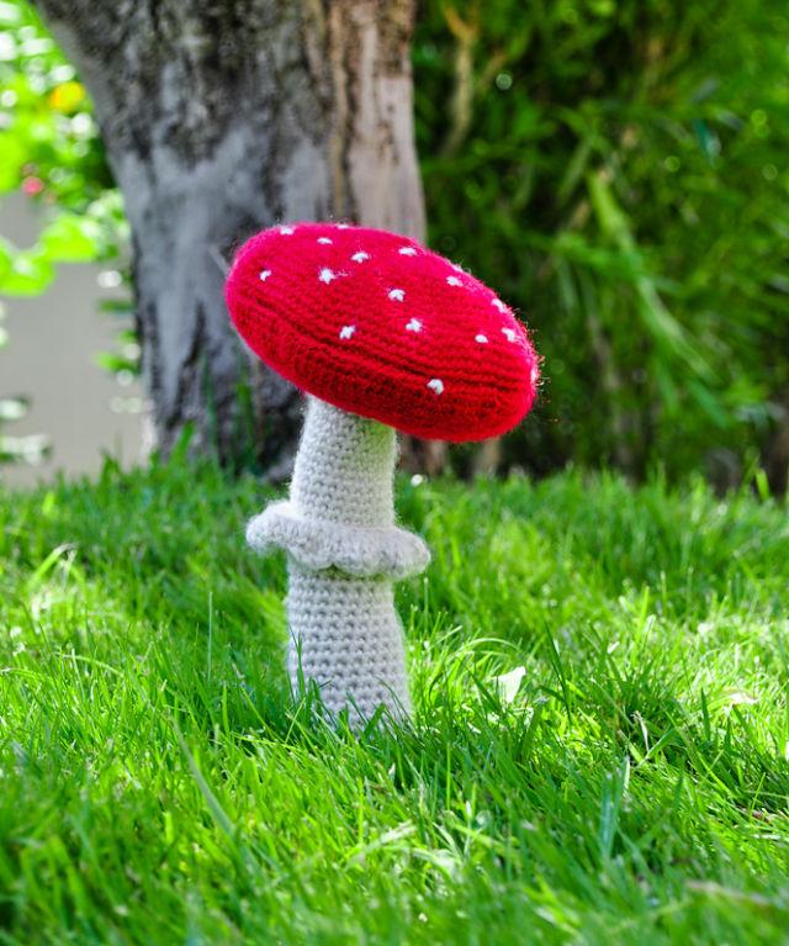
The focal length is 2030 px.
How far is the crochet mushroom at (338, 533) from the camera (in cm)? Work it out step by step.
Opposite edges: (357, 225), (401, 722)
Real size: about 21.4 cm
Size in the image = sqrt((401 - 357)^2 + (722 - 225)^2) = 499 px
Depth = focal length * real size / size in the image = 2030 * 21.4 / 499 = 87.1 cm
